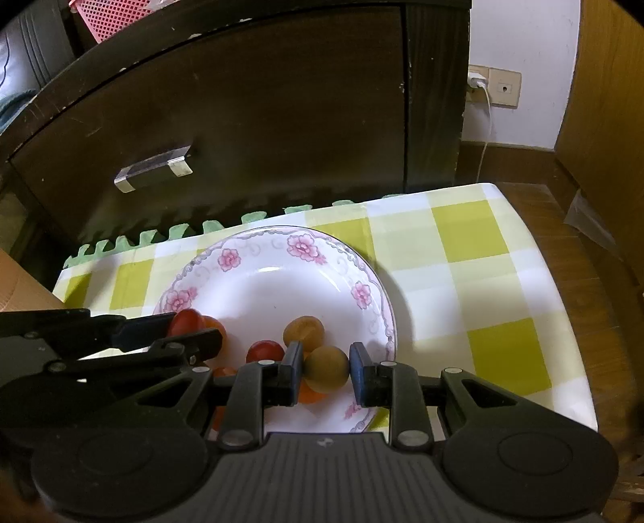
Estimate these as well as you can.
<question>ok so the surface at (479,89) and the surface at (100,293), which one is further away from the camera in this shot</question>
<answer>The surface at (479,89)</answer>
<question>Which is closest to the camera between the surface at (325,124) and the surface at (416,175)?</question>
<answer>The surface at (325,124)</answer>
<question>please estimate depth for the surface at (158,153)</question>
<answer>22.7 centimetres</answer>
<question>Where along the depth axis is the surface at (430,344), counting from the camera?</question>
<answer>19.4 centimetres</answer>
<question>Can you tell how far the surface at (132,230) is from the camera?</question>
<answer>30.8 centimetres</answer>
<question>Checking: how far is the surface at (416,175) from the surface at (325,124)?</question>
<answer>9.2 centimetres</answer>
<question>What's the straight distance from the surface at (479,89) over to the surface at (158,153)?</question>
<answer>60.5 centimetres</answer>
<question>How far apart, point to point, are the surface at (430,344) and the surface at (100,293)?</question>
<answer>34.1 centimetres</answer>
